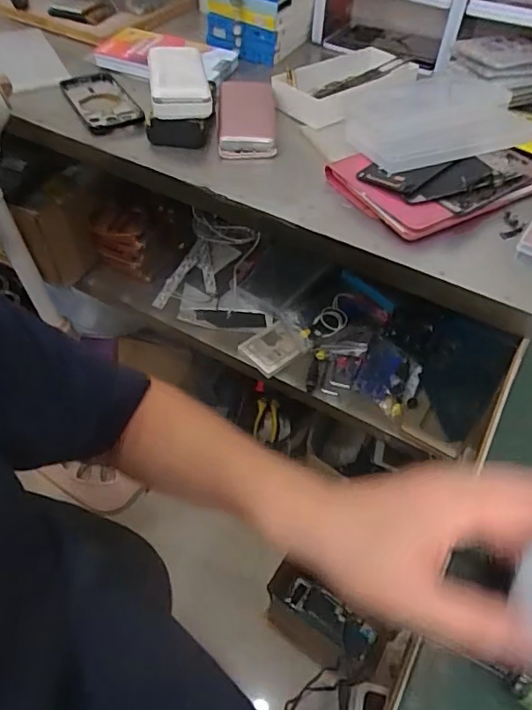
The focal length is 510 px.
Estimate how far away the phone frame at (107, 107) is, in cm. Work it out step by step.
Opposite edges: (60, 83), (144, 120)
Physical span ≈ 12.1 cm
Span in pixels = √((144 - 60)² + (120 - 83)²) = 92 px
Depth = focal length · physical span / span in pixels = 510 · 12.1 / 92 = 67.1 cm
